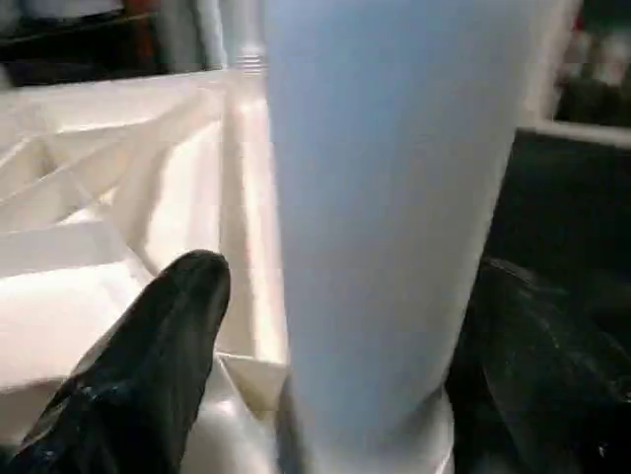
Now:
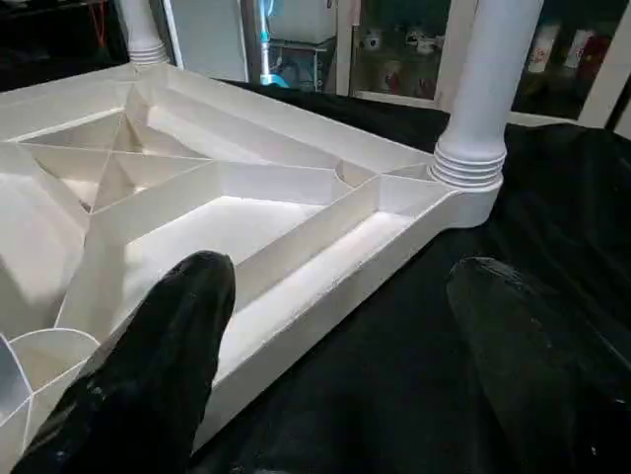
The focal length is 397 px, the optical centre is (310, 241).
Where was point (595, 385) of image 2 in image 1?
on the gripper
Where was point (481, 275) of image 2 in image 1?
on the gripper
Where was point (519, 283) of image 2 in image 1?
on the gripper
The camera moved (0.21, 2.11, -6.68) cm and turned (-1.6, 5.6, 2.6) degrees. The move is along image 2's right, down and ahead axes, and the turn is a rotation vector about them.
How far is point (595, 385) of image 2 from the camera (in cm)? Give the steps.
Match in image 1: it moves with the camera, so can't triangulate
Depth by eye: about 6.0 cm
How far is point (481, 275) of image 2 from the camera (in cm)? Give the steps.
Match in image 1: it moves with the camera, so can't triangulate
Depth by eye: about 8.8 cm
